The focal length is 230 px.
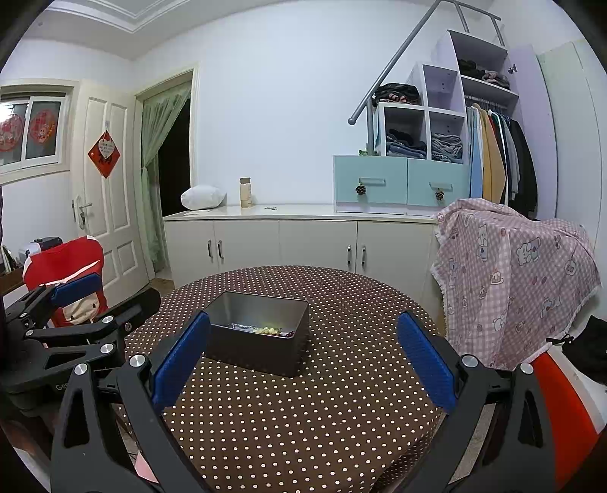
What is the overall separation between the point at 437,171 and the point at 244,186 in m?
1.16

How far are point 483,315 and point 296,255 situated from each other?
34.32 inches

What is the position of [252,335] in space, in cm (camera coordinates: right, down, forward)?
(-5.9, 10.3, 25.7)

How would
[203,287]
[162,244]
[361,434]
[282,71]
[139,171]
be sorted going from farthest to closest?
[162,244]
[139,171]
[282,71]
[203,287]
[361,434]

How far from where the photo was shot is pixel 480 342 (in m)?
0.57

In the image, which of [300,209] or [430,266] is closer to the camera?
[430,266]

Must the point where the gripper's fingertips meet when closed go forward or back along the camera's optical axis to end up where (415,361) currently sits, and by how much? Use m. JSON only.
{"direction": "back", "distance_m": 0.041}

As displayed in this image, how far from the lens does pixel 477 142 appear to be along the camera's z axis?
85.9 cm

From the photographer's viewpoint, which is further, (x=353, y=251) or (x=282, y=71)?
(x=282, y=71)

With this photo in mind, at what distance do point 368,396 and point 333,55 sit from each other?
1776 millimetres

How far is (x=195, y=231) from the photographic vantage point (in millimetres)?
1235

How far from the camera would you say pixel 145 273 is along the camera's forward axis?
2.03 m

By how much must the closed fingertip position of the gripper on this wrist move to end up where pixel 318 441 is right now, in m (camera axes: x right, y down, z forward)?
(0.014, 0.158, 0.047)

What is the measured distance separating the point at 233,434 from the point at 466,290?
38.06 inches

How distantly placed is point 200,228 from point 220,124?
33.35 inches

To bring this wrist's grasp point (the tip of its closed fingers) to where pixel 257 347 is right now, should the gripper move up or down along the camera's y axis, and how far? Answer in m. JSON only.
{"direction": "down", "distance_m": 0.084}

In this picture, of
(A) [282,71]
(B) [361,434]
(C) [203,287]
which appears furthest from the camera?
(A) [282,71]

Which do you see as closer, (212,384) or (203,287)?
(212,384)

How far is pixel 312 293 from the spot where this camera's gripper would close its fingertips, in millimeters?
370

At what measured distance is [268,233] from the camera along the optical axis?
1.16 m

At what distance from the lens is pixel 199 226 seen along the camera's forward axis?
1.22 meters

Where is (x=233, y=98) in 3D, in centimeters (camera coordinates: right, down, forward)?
(-51.3, -110.0, 141.8)

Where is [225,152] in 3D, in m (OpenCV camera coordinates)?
(-0.563, -0.692, 1.548)

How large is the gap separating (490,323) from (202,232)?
1.39 meters

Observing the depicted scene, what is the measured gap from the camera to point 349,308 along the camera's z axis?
0.43m

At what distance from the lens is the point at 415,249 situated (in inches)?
40.80

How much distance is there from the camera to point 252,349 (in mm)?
264
